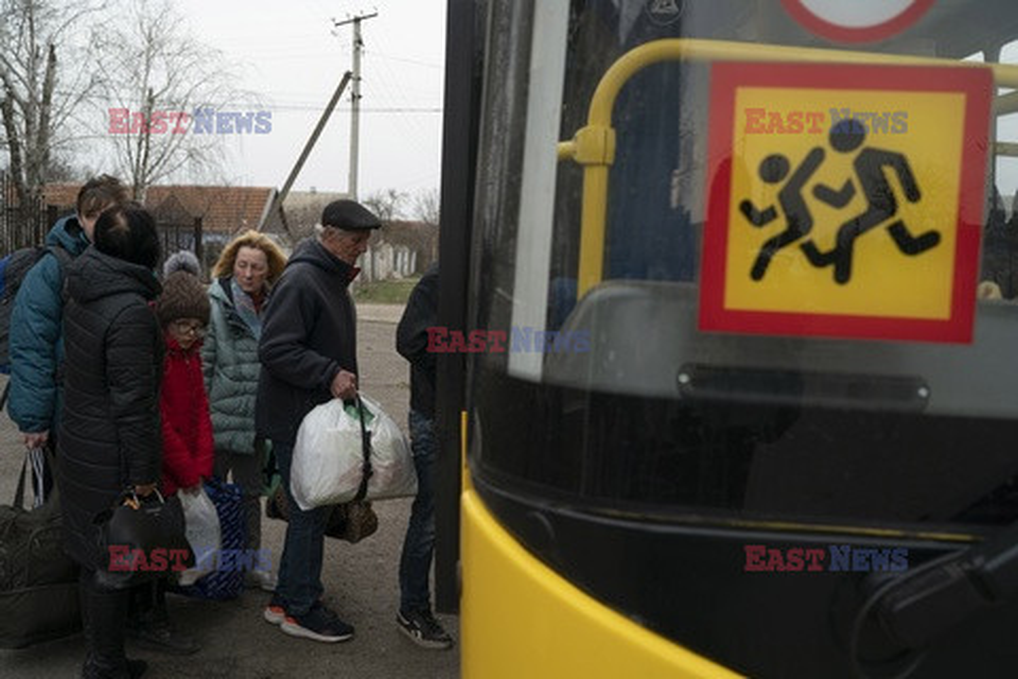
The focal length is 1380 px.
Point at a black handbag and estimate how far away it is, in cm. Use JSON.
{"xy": [141, 540], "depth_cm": 492.9}
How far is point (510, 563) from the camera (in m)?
3.341
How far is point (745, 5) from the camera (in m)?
3.249
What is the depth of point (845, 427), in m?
3.193
